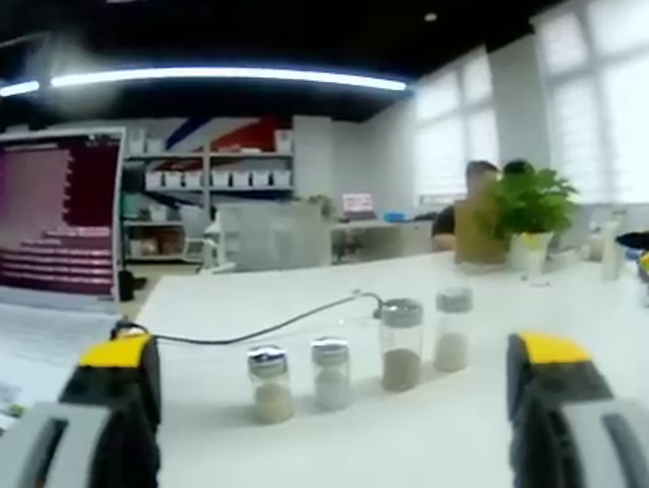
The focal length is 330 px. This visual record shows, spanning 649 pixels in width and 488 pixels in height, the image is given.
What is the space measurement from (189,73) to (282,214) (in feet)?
8.829

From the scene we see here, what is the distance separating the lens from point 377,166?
561.3cm

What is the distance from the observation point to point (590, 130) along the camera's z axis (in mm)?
1788

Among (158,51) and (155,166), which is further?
(155,166)

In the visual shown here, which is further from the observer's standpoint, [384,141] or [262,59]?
[384,141]

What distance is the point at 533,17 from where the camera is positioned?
6.456 ft

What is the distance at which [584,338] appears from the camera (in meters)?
0.429

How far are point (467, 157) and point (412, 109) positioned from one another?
1393 mm

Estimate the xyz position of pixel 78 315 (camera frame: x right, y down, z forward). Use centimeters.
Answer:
(-30.4, 10.1, 30.9)

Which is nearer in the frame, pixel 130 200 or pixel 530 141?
pixel 530 141

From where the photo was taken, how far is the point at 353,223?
338.9 cm

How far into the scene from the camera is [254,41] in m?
2.963

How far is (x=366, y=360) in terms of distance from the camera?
1.652ft

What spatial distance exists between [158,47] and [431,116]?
140.05 inches

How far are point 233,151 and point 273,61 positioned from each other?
1.854m

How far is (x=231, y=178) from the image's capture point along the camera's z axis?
16.378 ft

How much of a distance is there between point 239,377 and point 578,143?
9.258 ft

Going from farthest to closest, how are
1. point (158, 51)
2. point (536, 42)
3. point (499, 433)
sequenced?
point (158, 51)
point (536, 42)
point (499, 433)

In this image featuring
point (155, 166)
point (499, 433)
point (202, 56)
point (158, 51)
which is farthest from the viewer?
point (155, 166)

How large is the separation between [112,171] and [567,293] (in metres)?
0.991

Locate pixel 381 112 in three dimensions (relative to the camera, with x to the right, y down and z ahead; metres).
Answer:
(0.994, -2.260, 5.188)

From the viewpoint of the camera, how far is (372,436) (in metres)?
0.316

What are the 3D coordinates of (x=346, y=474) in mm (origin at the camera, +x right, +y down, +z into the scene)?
(18, 229, 257)
